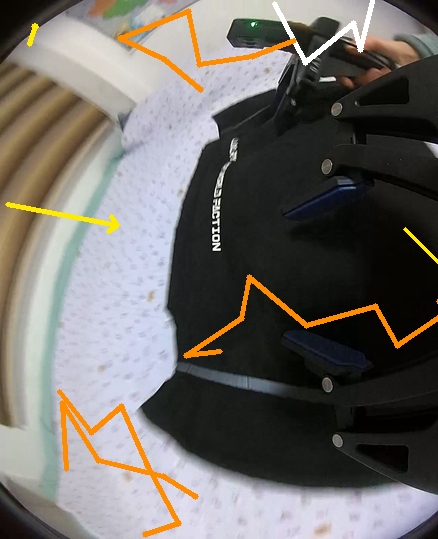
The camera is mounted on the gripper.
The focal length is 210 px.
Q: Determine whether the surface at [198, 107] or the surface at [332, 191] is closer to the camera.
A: The surface at [332, 191].
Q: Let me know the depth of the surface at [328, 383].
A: Around 3.0 inches.
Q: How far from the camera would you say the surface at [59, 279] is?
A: Around 23.8 inches.
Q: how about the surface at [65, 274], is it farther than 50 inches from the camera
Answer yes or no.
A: No.
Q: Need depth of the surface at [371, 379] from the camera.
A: Around 2.1 inches.
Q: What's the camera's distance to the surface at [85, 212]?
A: Around 28.4 inches.
